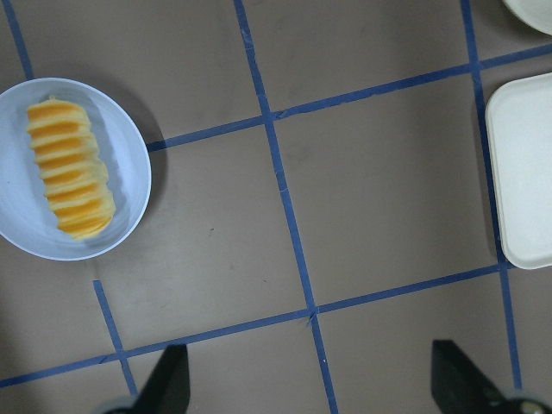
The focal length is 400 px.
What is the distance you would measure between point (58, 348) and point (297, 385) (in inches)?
12.03

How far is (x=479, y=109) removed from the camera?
457 millimetres

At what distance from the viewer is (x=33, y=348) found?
502 millimetres

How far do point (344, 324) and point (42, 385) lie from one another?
0.394 m

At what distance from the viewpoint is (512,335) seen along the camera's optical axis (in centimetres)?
50.7

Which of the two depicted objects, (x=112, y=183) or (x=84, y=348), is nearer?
(x=112, y=183)

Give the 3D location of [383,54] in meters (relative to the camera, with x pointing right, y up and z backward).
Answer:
(0.117, 0.169, -0.445)

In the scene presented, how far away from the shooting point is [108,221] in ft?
1.459

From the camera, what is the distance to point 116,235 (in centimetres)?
46.5

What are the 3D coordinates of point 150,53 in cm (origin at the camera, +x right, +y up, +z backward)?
(-14.0, 16.9, -44.2)

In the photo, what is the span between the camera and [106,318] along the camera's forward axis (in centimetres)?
49.7

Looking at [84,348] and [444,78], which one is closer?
[444,78]

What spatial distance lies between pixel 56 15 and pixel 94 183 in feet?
0.618

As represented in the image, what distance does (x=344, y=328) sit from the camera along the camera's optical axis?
0.503 m

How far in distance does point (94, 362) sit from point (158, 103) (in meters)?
0.332

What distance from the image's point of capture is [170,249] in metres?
0.482

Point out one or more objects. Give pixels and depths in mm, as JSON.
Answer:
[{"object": "bread", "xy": [70, 168], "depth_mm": 422}]
